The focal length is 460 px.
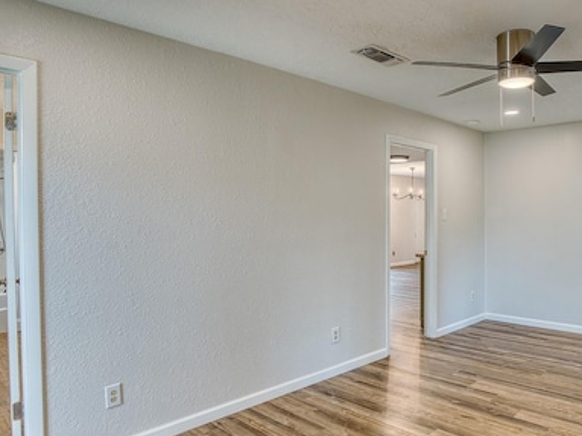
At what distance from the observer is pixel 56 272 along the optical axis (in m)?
2.67

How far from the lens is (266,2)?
244cm

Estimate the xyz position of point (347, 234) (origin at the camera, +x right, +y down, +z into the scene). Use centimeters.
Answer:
(52, 15, 407)

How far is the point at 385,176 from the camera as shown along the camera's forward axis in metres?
4.37

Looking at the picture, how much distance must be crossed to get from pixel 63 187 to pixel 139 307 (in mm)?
800

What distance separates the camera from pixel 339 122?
398cm

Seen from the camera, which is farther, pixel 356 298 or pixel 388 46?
pixel 356 298

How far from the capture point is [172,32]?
2.93m

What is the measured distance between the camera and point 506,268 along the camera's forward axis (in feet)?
18.3

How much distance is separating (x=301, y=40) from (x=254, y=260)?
5.09ft

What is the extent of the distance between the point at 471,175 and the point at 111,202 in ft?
14.1

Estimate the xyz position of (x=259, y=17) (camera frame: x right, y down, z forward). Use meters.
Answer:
(-0.16, -1.11, 2.63)

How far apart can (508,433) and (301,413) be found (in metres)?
1.40

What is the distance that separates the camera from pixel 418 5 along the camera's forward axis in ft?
7.64

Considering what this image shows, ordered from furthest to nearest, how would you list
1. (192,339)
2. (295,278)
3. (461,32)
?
(295,278)
(192,339)
(461,32)

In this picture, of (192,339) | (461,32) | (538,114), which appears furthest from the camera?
(538,114)

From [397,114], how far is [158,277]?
9.12 feet

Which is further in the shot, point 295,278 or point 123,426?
point 295,278

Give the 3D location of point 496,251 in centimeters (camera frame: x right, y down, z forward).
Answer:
(270, 44, 567)

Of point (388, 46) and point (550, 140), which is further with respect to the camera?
point (550, 140)

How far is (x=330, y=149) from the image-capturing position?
12.9ft

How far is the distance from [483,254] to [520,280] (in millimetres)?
566

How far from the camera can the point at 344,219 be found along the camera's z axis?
159 inches
